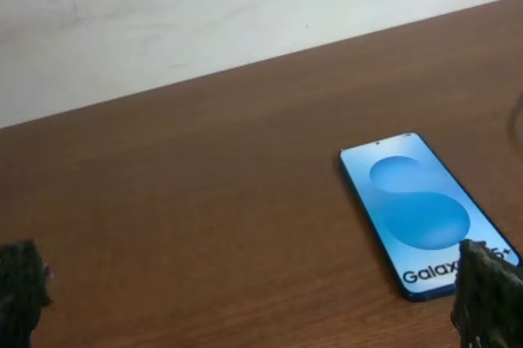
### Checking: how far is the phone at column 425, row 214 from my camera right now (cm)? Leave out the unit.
31.1

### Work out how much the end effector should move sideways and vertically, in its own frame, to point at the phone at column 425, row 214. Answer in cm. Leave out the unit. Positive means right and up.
(12.0, -13.0)

